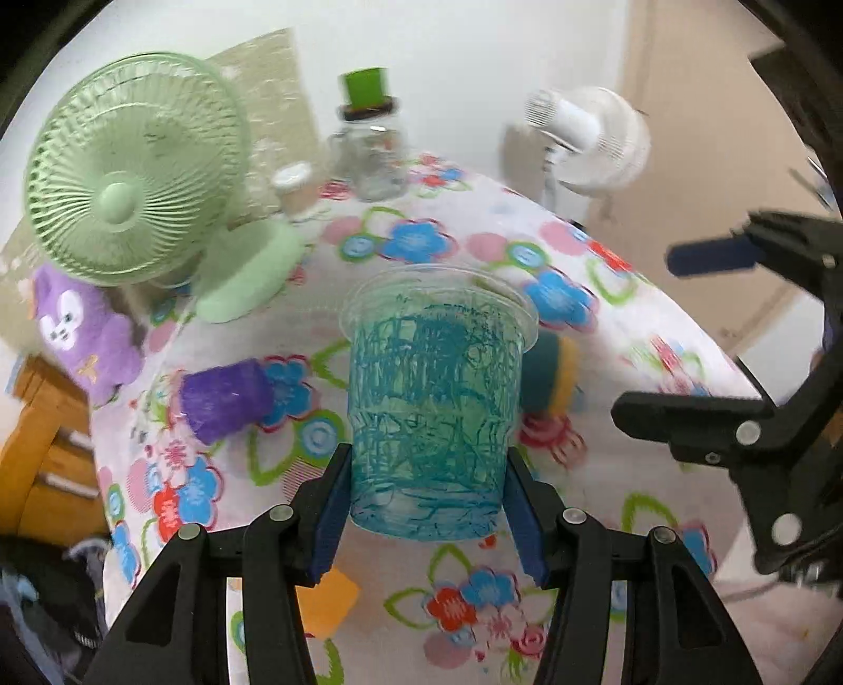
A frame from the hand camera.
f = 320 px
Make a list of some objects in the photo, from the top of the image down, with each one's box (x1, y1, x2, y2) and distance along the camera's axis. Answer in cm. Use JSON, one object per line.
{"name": "white fan", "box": [525, 87, 651, 197], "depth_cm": 48.3}
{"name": "clear glass jar", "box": [332, 99, 407, 202], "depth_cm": 32.7}
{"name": "purple cylinder", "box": [180, 358, 274, 445], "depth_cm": 22.4}
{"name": "orange block", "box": [296, 569, 360, 640], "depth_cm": 15.8}

